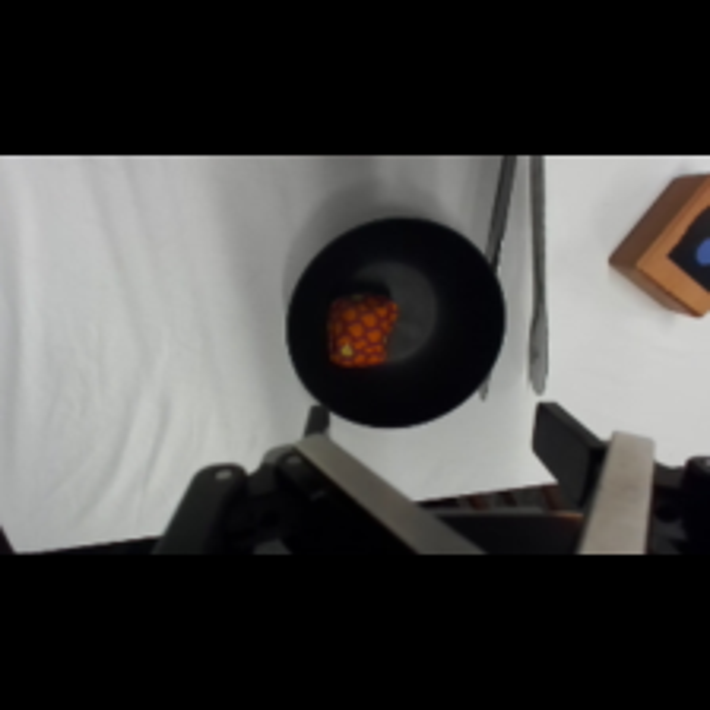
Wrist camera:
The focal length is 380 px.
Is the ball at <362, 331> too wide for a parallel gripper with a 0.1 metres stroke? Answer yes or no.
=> No.
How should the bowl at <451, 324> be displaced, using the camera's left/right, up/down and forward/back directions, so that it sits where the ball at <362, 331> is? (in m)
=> Left 0.082 metres / down 0.007 metres / back 0.020 metres.
